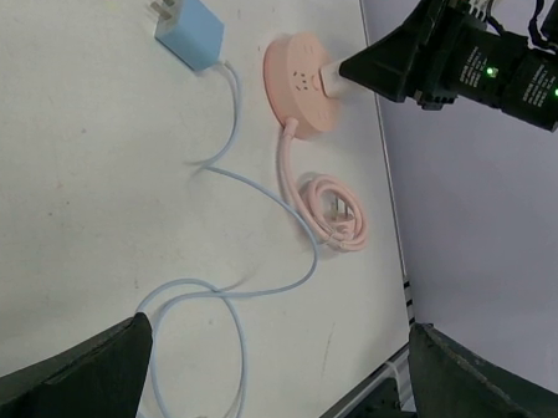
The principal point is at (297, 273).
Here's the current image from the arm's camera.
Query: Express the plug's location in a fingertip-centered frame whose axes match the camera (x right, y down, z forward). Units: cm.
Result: [-7.3, -19.6, 20.5]
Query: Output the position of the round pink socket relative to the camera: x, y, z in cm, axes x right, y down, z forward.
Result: [-0.2, -20.6, 46.8]
